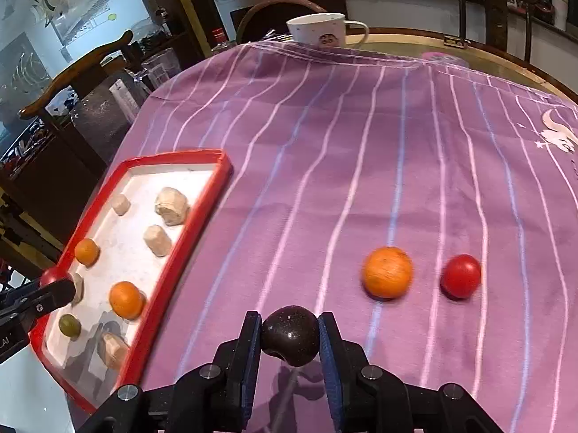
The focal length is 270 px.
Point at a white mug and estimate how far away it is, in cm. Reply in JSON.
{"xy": [321, 29], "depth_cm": 33.8}
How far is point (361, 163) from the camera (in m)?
0.258
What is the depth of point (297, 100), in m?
0.356
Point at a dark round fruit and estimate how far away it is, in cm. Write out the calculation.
Pixel: (289, 331)
Opposite edges: (290, 305), (290, 365)
Span in the image = 365 − 305 = 60 px
Real span ≈ 2.6 cm
Depth = focal length × real span ÷ span in the image = 270 × 2.6 ÷ 60 = 11.7 cm
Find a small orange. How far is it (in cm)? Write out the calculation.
Pixel: (388, 272)
Opposite edges: (387, 246), (387, 298)
Span in the image = 298 − 246 = 52 px
Real span ≈ 3.5 cm
Depth = focal length × real span ÷ span in the image = 270 × 3.5 ÷ 52 = 18.2 cm
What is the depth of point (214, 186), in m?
0.264
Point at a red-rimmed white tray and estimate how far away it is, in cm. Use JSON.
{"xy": [198, 173], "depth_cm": 31.8}
